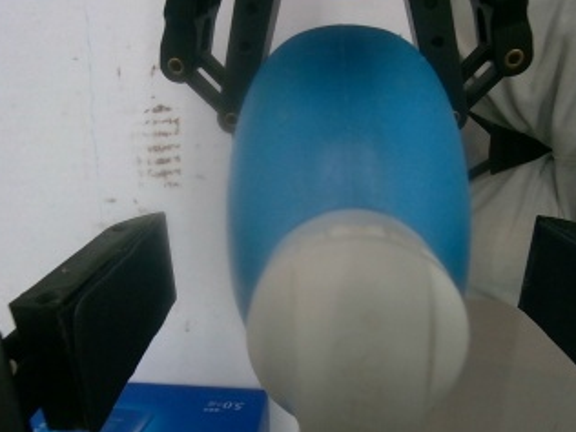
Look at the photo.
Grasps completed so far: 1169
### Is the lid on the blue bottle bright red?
No, it's off-white.

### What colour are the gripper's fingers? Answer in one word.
Black

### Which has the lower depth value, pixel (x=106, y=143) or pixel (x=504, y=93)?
Looks like pixel (x=106, y=143).

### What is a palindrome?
A palindrome is a word or phrase that reads the same forwards and backwards, such as "level".

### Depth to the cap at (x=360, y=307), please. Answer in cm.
Around 6.1 centimeters.

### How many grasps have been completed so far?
1169 grasps

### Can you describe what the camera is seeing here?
A blue bottle-like container with a pale lid fills the middle of the view, close to the camera, with black gripper parts around it. Behind it is a white surface with some brownish marks, and a blue item with small white print is at the bottom left. Wrinkled pale fabric is visible on the right.

